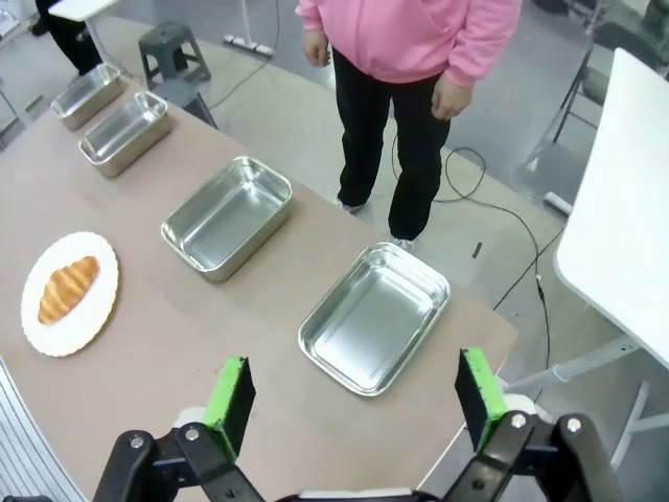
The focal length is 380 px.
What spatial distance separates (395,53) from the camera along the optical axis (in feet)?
2.332

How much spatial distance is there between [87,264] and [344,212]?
0.432m

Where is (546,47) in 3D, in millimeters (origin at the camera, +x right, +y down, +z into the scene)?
(1794, -1794, 2486)

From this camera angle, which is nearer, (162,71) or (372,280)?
(372,280)

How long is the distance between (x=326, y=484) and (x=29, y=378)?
50.4 centimetres

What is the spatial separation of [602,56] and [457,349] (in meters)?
3.673

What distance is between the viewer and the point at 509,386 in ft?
3.847

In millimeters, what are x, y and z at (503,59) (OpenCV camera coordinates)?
(1249, -1482, 2328)

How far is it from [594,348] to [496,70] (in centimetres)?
194.1

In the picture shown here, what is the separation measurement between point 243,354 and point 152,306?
0.163 meters

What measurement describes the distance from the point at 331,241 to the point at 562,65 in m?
3.014

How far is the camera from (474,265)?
1545 mm

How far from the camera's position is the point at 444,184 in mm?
1746

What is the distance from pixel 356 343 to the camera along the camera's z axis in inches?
19.50

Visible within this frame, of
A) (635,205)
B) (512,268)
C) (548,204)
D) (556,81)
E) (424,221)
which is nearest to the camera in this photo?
(635,205)

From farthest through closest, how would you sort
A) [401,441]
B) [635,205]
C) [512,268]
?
[512,268]
[635,205]
[401,441]

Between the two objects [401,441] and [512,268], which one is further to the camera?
[512,268]

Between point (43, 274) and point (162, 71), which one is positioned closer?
point (43, 274)

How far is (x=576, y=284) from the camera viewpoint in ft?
1.753

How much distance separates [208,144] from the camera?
2.171ft

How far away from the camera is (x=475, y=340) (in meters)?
0.492

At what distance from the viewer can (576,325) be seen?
1.396 metres

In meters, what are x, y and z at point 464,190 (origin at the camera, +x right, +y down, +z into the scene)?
(0.626, -0.328, 1.728)
